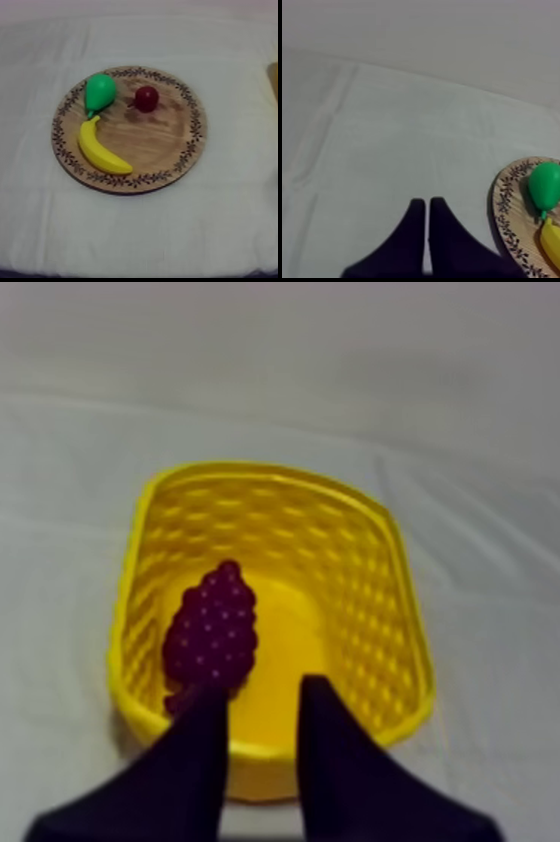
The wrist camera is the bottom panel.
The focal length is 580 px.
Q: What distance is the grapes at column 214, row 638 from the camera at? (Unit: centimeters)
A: 36.0 cm
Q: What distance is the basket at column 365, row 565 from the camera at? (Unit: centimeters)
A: 41.1 cm
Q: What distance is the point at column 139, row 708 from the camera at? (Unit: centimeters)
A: 25.6 cm
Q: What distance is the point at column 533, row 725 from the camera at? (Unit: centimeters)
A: 42.7 cm
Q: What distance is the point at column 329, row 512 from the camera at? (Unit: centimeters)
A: 41.7 cm
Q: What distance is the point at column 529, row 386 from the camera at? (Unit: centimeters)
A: 58.1 cm
